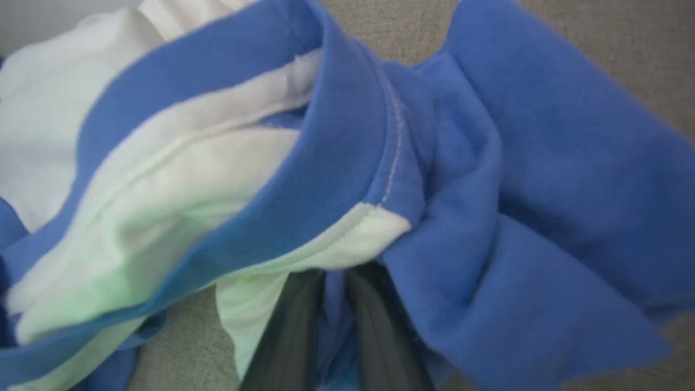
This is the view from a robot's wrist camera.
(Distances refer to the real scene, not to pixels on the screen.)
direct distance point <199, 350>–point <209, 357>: 6 mm
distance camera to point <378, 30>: 148 mm
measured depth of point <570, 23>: 123 mm
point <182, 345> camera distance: 126 mm
